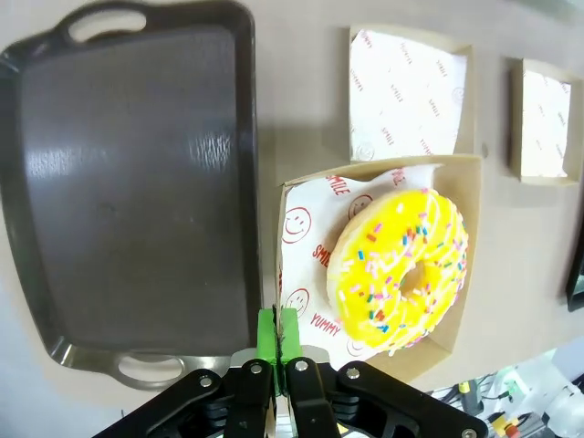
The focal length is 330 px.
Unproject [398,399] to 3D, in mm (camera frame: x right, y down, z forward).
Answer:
(33, 50, 83)

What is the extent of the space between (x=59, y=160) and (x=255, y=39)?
0.23 meters

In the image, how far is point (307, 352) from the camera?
0.11 meters

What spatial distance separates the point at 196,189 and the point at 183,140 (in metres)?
0.05

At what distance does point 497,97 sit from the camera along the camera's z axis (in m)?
0.31

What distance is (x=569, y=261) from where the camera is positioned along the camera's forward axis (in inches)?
15.50

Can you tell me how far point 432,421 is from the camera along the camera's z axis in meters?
0.07

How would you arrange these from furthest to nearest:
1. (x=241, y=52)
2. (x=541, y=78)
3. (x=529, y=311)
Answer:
1. (x=529, y=311)
2. (x=541, y=78)
3. (x=241, y=52)

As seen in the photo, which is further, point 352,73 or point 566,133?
point 566,133

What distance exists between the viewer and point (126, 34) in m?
0.25

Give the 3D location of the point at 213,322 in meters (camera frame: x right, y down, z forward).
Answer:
(-0.079, 0.106, 0.347)

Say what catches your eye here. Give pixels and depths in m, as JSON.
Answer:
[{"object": "yellow-iced sprinkled donut", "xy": [370, 265], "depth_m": 0.153}, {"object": "brown cardboard box", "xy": [471, 182], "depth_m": 0.180}]

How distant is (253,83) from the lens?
0.27m

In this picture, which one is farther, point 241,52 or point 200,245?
point 200,245

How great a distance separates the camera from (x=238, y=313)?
13.63 inches

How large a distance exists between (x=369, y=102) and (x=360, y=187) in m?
0.18

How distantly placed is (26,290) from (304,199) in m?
0.36

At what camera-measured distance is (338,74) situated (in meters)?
0.29
